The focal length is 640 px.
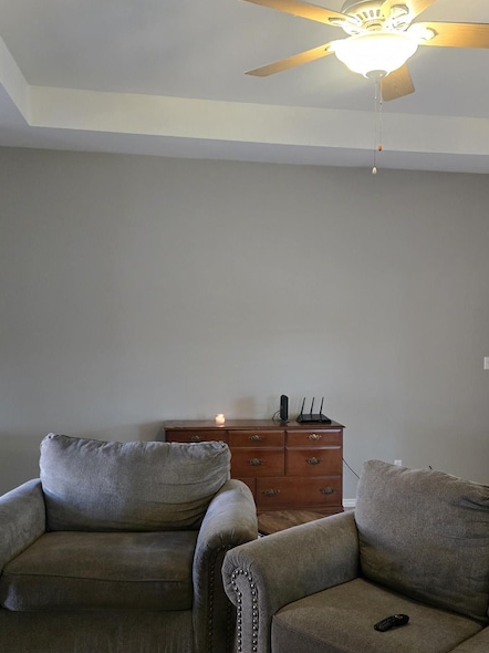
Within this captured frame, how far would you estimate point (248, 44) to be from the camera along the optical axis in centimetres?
369

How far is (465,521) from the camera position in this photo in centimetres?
231

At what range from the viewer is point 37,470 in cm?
490

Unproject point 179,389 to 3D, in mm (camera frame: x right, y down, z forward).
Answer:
(-517, 504, 5089)

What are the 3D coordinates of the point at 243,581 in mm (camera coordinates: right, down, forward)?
(-2, 935, 2301)

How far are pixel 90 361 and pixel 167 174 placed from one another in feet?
5.29

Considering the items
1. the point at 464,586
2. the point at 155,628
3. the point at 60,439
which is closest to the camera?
the point at 464,586

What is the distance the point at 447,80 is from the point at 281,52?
1.16m

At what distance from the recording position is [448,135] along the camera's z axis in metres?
4.88

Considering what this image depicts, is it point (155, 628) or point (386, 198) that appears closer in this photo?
point (155, 628)

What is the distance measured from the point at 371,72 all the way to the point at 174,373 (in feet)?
10.0

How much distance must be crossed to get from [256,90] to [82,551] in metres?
3.16

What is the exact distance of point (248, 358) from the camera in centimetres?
517

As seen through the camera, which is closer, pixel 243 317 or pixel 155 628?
pixel 155 628

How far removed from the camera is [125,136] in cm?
462

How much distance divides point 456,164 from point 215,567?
389 cm

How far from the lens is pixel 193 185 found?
5173 mm

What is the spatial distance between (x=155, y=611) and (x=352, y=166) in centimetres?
390

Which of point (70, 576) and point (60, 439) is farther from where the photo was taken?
point (60, 439)

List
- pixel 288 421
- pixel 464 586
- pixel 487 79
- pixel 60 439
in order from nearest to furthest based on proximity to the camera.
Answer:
pixel 464 586
pixel 60 439
pixel 487 79
pixel 288 421

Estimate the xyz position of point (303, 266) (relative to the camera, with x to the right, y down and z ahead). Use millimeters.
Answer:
(492, -496, 5263)

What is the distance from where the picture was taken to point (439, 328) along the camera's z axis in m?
5.37

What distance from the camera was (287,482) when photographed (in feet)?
15.4
